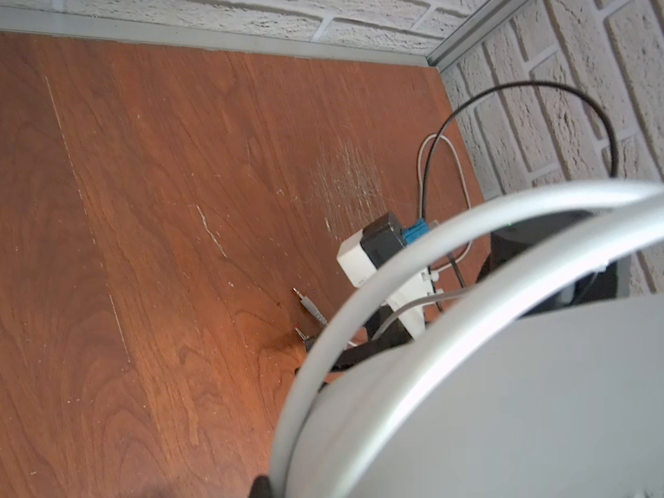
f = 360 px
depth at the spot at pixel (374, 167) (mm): 513
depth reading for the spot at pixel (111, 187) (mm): 293
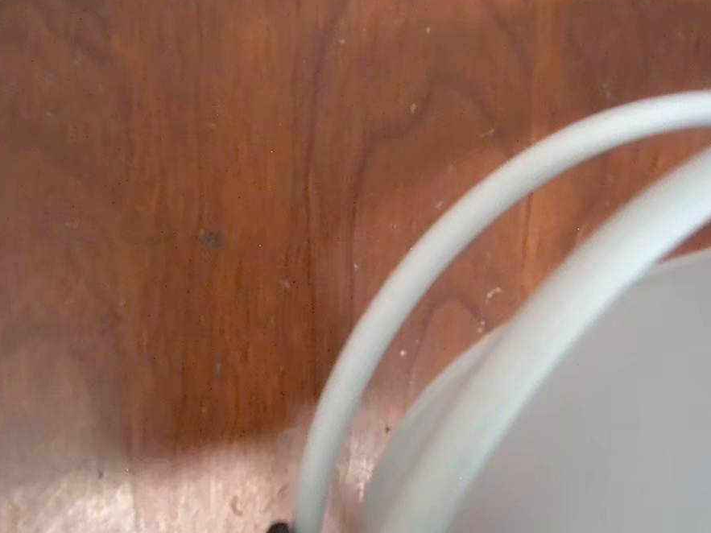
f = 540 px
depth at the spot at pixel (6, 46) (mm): 95
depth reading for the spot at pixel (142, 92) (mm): 102
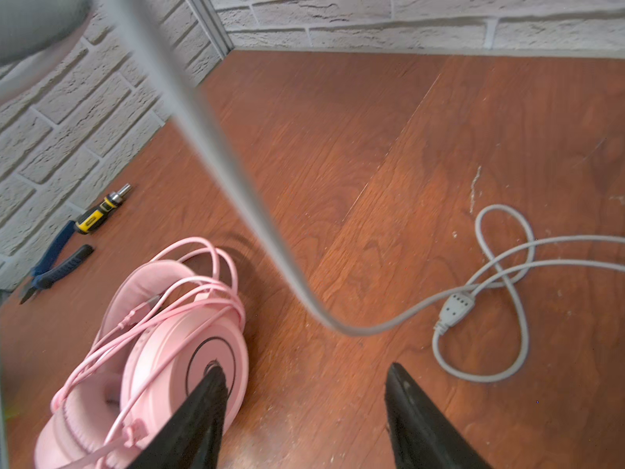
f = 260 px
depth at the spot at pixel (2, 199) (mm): 487
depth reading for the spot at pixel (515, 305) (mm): 205
